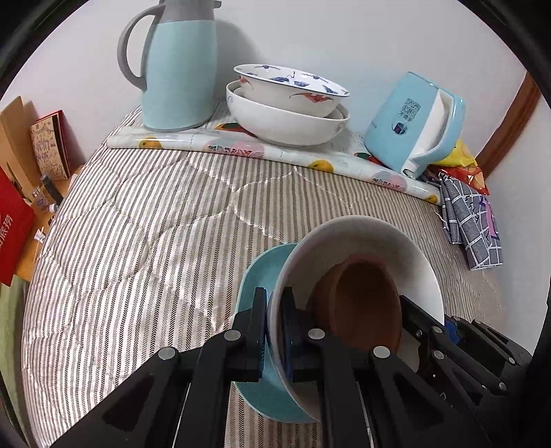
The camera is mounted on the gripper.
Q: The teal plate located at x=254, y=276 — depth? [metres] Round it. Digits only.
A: 0.16
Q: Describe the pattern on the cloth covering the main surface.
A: It has thin dark stripes on a pale background.
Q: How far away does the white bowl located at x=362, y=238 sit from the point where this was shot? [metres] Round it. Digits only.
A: 0.13
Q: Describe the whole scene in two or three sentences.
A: A black gripper is holding a white bowl with a brown bowl inside it, above a teal plate on a striped cloth. Behind them, against a pale wall, are two blue-grey pitchers, one upright and one tilted, and a stack of bowls. Some packets and a folded dark cloth or bag sit at the right, and a few other household items are visible at the left.
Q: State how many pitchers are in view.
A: Two
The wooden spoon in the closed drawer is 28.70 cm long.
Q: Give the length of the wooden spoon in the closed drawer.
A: 28.70 cm
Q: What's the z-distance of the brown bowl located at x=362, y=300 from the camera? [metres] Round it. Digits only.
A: 0.13
